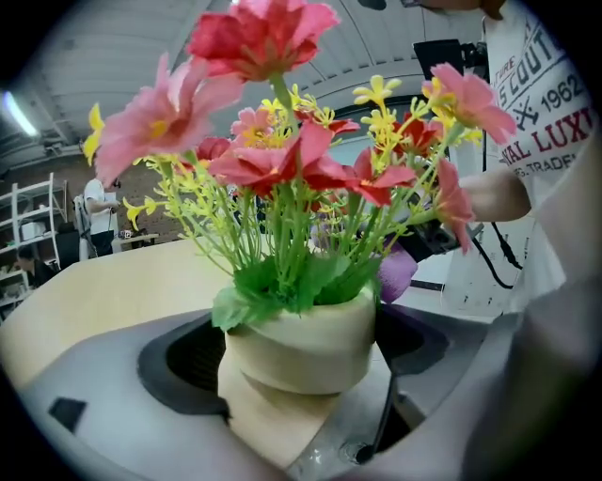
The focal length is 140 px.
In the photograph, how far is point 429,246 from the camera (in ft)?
0.512

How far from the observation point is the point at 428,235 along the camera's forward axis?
157 millimetres

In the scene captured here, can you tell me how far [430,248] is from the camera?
15.6cm

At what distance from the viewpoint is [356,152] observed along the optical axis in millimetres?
1881
